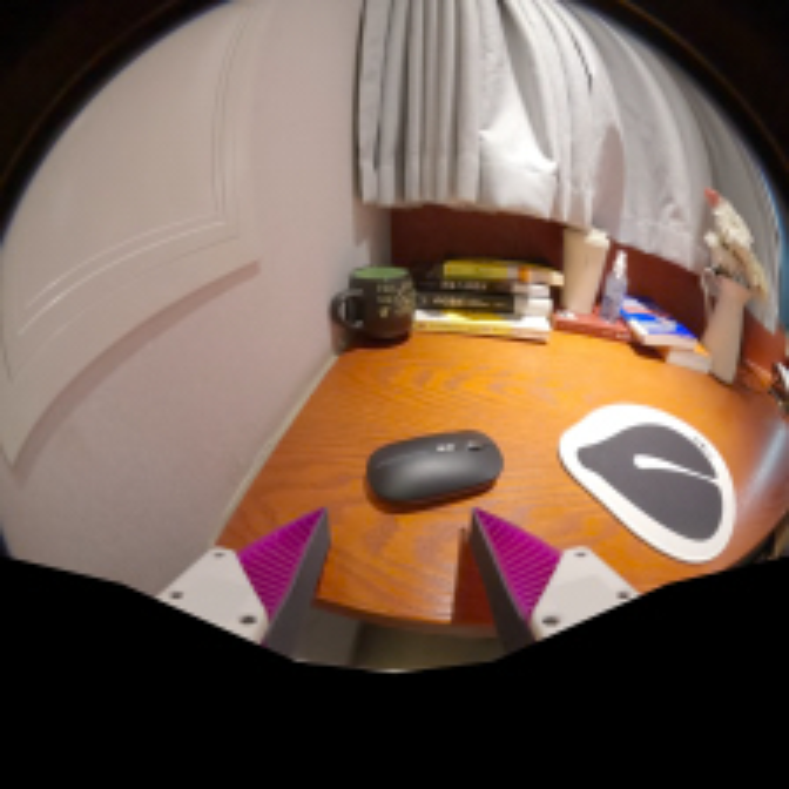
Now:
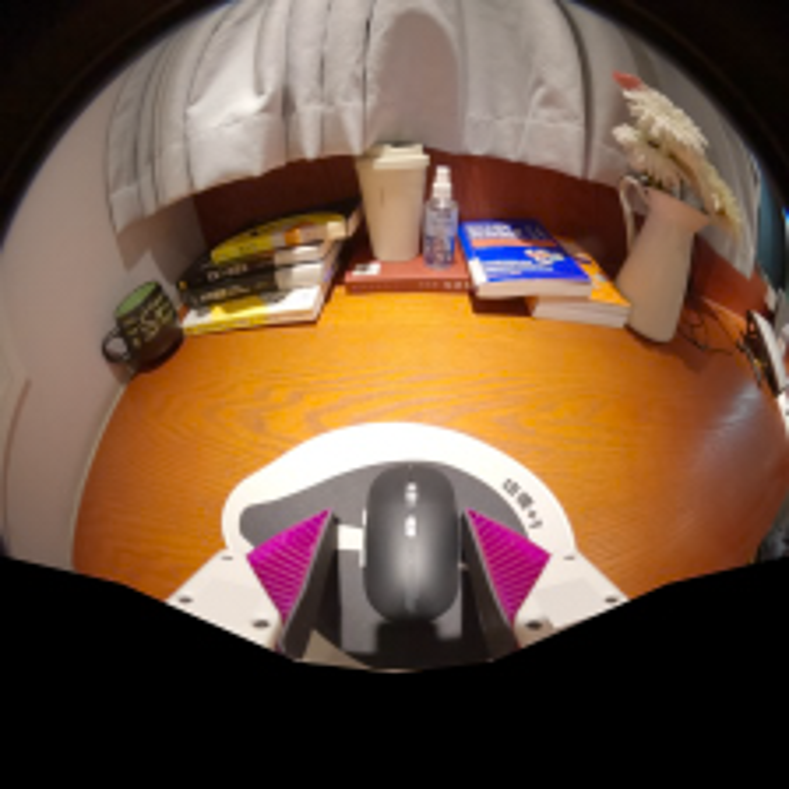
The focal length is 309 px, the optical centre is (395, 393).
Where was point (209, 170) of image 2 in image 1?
[512, 197]
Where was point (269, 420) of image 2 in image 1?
[557, 397]
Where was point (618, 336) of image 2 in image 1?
[706, 378]
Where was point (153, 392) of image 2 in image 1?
[398, 366]
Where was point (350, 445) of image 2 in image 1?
[620, 415]
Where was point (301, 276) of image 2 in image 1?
[534, 306]
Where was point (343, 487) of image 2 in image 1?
[629, 436]
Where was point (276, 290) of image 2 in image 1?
[512, 312]
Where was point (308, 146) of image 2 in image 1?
[564, 212]
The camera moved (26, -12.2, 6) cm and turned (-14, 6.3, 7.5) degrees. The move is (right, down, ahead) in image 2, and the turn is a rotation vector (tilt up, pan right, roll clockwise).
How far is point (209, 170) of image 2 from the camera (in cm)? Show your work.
Same point in image 1: (512, 197)
Lens distortion: too large to triangulate
Estimated depth: about 19.4 cm
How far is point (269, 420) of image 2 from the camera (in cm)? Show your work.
Same point in image 1: (557, 397)
Lens distortion: too large to triangulate
Estimated depth: about 26.7 cm
